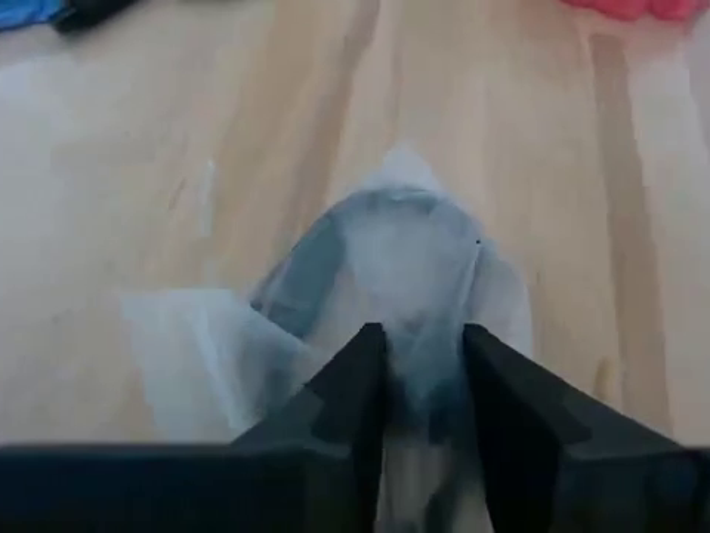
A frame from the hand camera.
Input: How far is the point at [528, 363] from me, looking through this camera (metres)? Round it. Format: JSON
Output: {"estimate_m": 0.08}
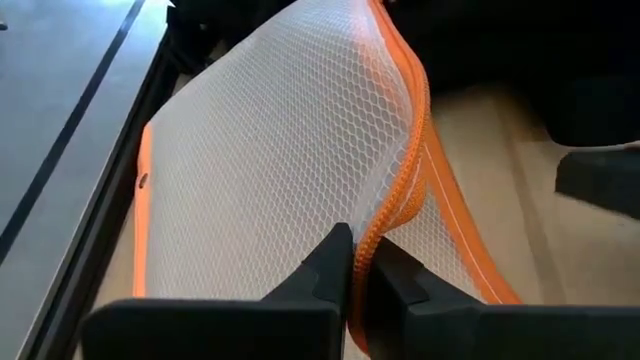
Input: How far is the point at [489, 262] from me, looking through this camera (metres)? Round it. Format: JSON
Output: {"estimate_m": 0.20}
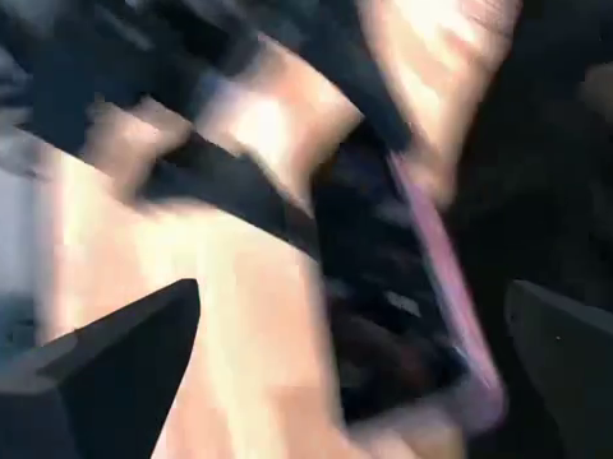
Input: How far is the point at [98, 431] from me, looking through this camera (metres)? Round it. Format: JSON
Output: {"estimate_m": 0.07}
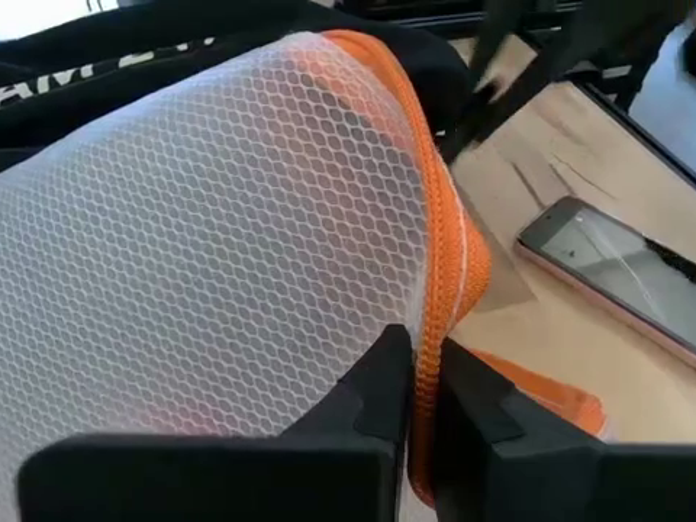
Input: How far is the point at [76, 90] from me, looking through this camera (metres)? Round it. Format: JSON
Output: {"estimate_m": 0.29}
